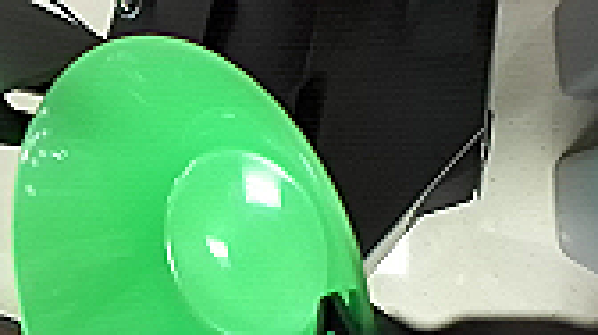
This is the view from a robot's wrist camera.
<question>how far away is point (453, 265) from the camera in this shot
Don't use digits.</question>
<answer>sixty-four centimetres</answer>
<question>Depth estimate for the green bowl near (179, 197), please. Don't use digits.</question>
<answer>eighteen centimetres</answer>
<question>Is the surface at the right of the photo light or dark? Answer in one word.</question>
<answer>Light</answer>
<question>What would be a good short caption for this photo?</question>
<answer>Shiny green bowl up close</answer>
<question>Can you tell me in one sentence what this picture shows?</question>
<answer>A shiny, empty green bowl is seen close up in front of black material, with a pale surface and some grey shapes at the right.</answer>
